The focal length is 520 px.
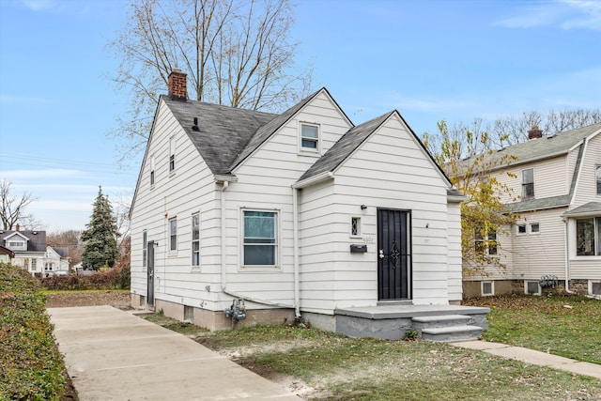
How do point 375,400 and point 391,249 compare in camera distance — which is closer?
point 375,400

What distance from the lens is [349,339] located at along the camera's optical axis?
936 centimetres

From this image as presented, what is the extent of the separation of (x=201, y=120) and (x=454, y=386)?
31.6ft

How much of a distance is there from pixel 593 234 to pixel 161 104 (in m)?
16.7

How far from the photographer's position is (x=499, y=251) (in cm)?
2261

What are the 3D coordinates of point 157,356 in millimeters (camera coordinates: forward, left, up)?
(8422, 2339, -2546)

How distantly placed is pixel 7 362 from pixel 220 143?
8710 millimetres

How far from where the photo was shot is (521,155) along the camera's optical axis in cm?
2342

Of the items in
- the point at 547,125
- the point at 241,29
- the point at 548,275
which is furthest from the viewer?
the point at 547,125

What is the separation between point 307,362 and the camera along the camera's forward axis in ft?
24.6

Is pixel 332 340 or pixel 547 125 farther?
pixel 547 125

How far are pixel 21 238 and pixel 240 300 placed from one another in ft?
176

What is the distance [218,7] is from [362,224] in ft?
58.4

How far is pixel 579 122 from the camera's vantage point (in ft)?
122

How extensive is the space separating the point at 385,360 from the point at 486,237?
14.1m

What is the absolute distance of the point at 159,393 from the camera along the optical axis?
612cm

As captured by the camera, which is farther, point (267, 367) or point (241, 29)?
point (241, 29)

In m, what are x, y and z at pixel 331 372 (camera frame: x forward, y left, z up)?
(6.87, -0.42, -2.29)

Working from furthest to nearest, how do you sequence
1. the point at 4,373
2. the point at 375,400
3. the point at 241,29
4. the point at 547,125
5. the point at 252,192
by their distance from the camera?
the point at 547,125
the point at 241,29
the point at 252,192
the point at 375,400
the point at 4,373

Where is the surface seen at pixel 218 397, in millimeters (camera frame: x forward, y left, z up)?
(5863, 934, -2242)

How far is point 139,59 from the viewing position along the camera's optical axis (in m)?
24.7

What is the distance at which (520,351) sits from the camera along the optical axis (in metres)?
8.09

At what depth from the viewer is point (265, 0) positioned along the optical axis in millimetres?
25547
